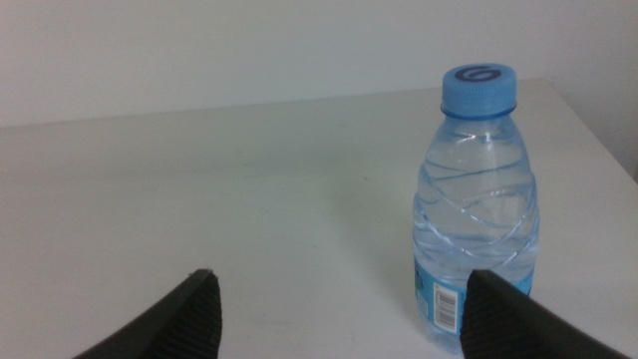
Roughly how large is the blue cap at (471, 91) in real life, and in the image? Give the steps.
Real size ~ 2.9 cm
Endpoints: (443, 91), (515, 91)
Size in the image = 515 - 443 = 72 px
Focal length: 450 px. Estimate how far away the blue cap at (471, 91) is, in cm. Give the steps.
Depth = focal length * real size / size in the image = 450 * 2.9 / 72 = 18.1 cm
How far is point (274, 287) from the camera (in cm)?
33.4
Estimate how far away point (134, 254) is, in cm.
39.1
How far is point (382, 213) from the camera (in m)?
0.392
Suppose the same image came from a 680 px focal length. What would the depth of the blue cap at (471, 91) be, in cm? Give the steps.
Depth = focal length * real size / size in the image = 680 * 2.9 / 72 = 27.4 cm
